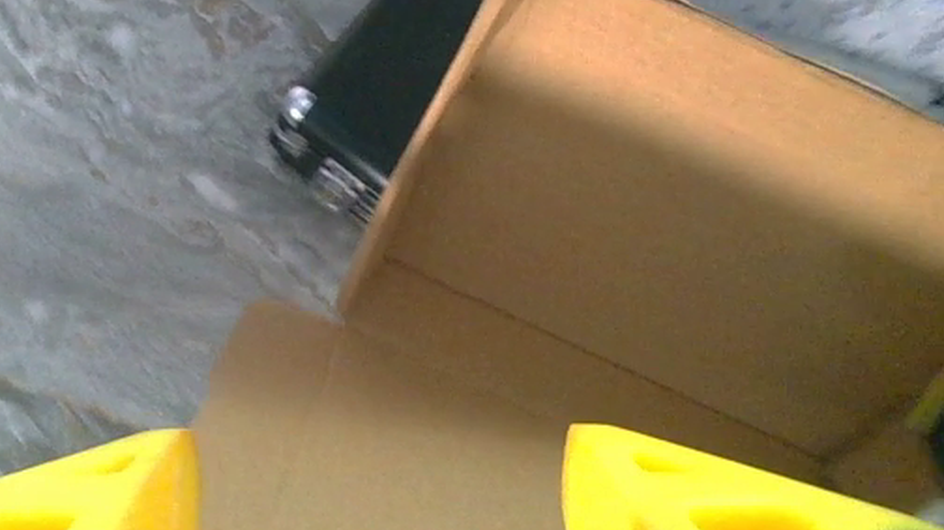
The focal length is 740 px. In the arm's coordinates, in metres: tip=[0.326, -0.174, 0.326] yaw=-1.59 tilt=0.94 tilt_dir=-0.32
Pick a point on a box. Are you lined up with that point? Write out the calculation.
Box: pixel (649, 223)
Where the gripper would land if it went straight down: (142, 518)
Error right in the image ≈ 0.145 m
Error up in the image ≈ 0.095 m
Image right, in the arm's axes = (cos(yaw), sin(yaw)) = (cos(-1.59), sin(-1.59)) = (-0.019, -1.000)
Image up, in the arm's axes = (-sin(yaw), cos(yaw)) = (1.000, -0.019)
Move = error right · image right + error up · image up = 0.145 · (-0.019, -1.000) + 0.095 · (1.000, -0.019) = (0.092, -0.147) m
Goal = tip + move = (0.326, -0.174) + (0.092, -0.147) = (0.418, -0.321) m
Length of the move = √(0.092² + (-0.147)²) = 0.173 m
Lined up (within 0.02 m)? 0.173 ≥ 0.02, so no
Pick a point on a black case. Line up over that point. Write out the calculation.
Black case: pixel (349, 117)
Where the gripper would land if it went straight down: (142, 518)
Error right in the image ≈ 0.079 m
Error up in the image ≈ 0.203 m
Image right, in the arm's axes = (cos(yaw), sin(yaw)) = (cos(-1.59), sin(-1.59)) = (-0.019, -1.000)
Image up, in the arm's axes = (-sin(yaw), cos(yaw)) = (1.000, -0.019)
Move = error right · image right + error up · image up = 0.079 · (-0.019, -1.000) + 0.203 · (1.000, -0.019) = (0.201, -0.083) m
Goal = tip + move = (0.326, -0.174) + (0.201, -0.083) = (0.527, -0.257) m
Length of the move = √(0.201² + (-0.083)²) = 0.217 m
Already lined up (within 0.02 m)? 0.217 ≥ 0.02, so no
